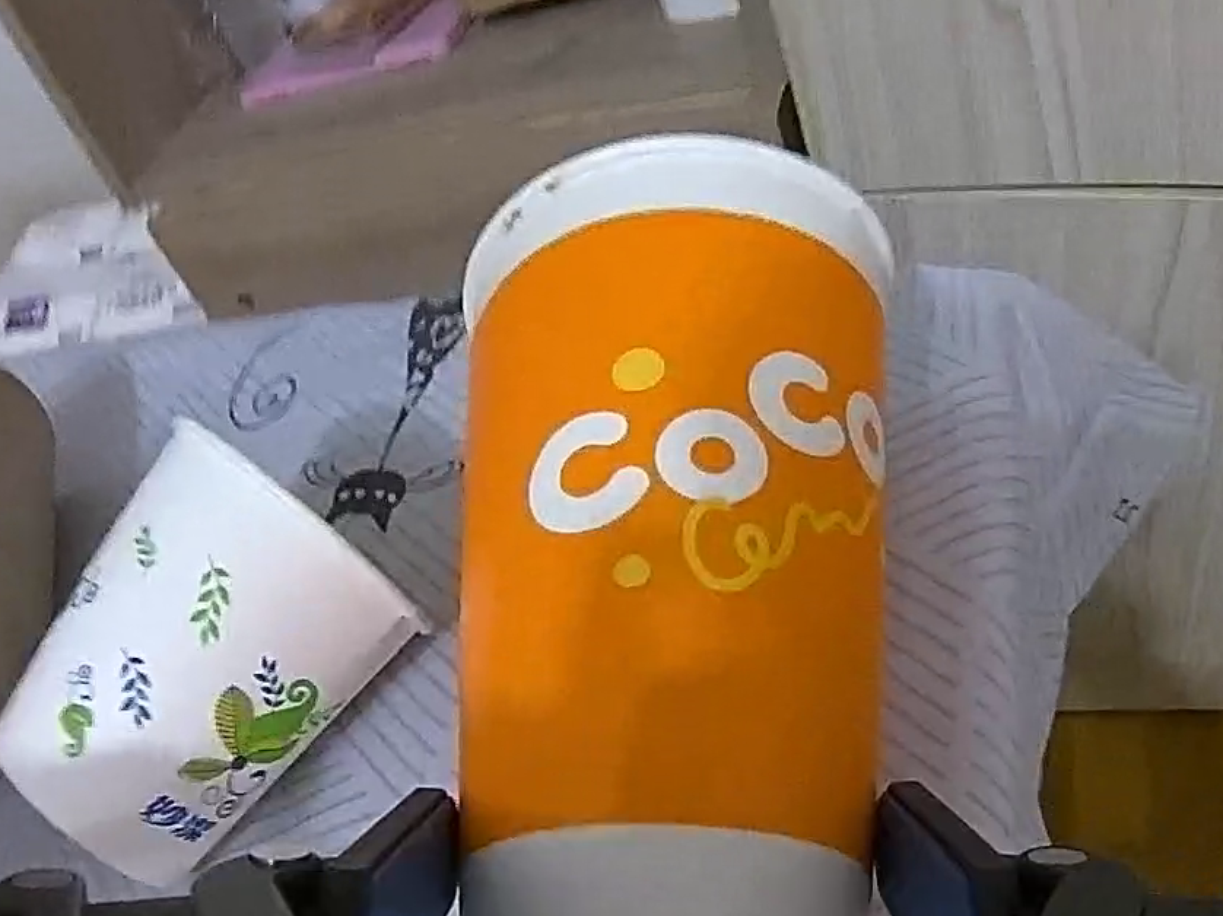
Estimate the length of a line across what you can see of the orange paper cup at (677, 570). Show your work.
Actual span ~ 5.6 cm
Endpoints: (463, 564), (882, 576)
Apparent span = sqrt((882 - 463)**2 + (576 - 564)**2) = 419 px
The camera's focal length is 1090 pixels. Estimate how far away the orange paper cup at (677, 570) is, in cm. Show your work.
Depth = focal length * actual span / apparent span = 1090 * 5.6 / 419 = 14.6 cm
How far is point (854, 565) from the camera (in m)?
0.139
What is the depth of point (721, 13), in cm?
56.7
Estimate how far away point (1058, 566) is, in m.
0.237
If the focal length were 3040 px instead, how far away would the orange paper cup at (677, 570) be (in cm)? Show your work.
Depth = focal length * actual span / apparent span = 3040 * 5.6 / 419 = 40.6 cm
